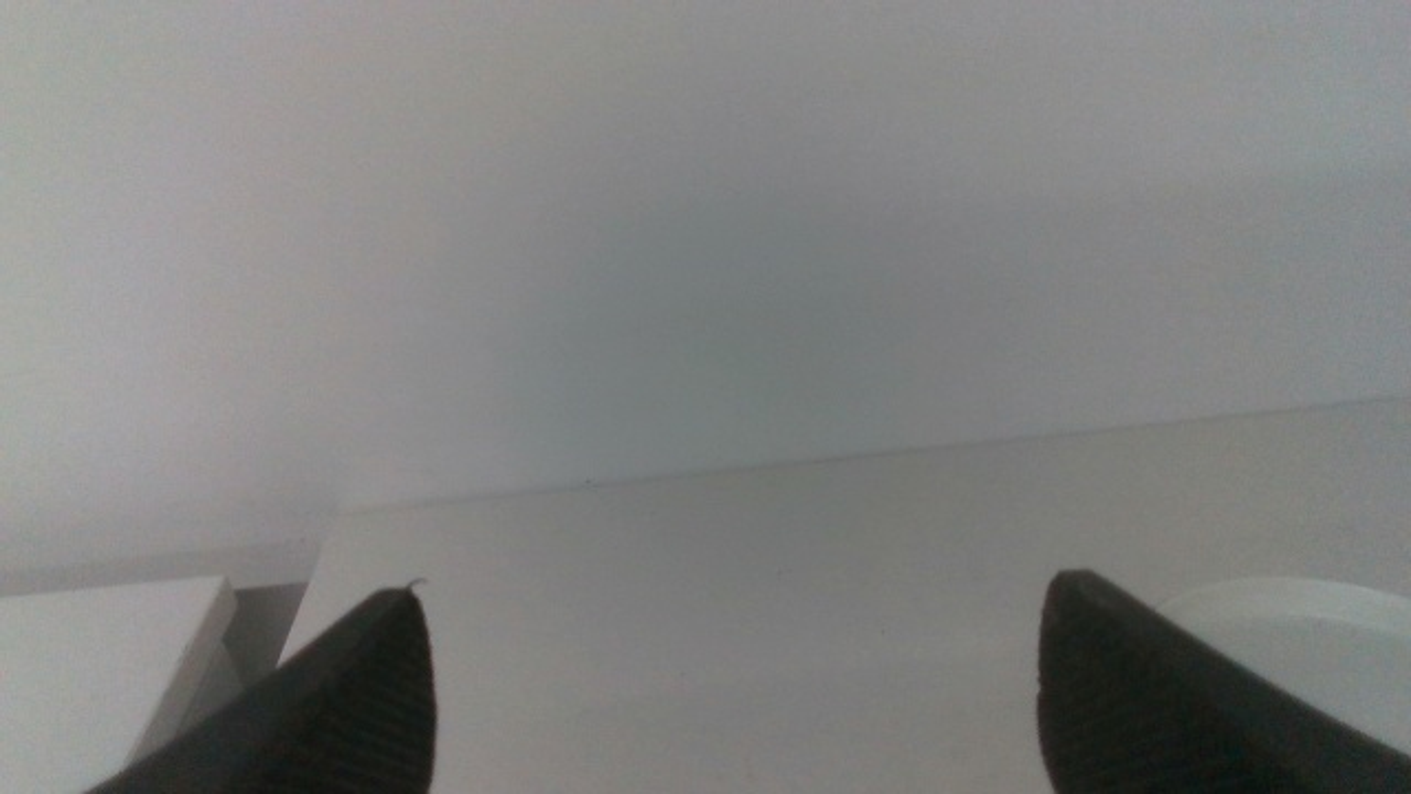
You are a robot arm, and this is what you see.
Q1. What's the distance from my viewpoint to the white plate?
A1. 0.513m.

